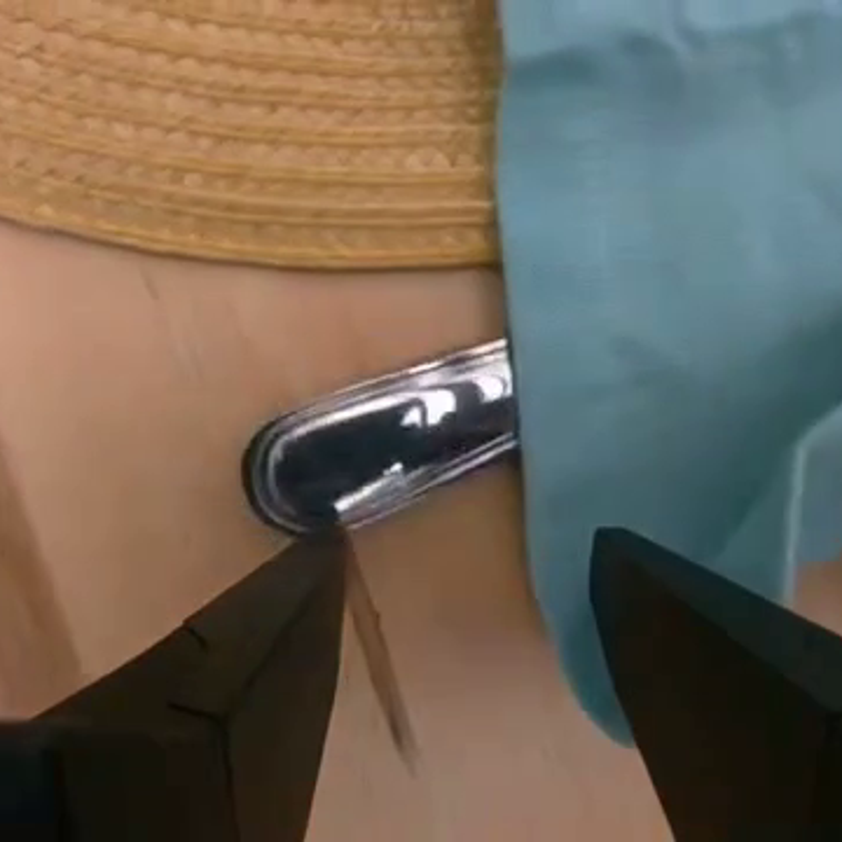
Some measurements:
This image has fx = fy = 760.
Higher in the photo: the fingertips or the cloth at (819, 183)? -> the cloth at (819, 183)
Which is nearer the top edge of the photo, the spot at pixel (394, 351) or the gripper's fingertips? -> the spot at pixel (394, 351)
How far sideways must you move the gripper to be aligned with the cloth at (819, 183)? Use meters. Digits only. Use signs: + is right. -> 0.06
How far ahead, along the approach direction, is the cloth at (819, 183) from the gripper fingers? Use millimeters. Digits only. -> 27
